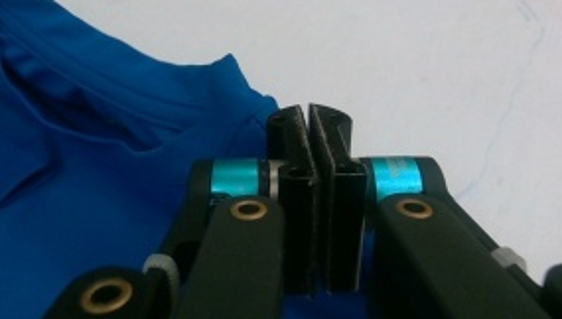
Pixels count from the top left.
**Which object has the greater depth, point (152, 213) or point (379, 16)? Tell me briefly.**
Point (379, 16).

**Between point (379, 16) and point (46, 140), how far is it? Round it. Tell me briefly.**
About 20cm apart.

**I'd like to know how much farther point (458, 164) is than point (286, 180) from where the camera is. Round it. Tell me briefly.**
Roughly 12cm farther from the camera.

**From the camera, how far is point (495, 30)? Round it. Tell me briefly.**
25cm from the camera.

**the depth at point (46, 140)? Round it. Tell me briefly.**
Looks like 20cm.

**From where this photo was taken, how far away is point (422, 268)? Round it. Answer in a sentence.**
Its depth is about 6cm.

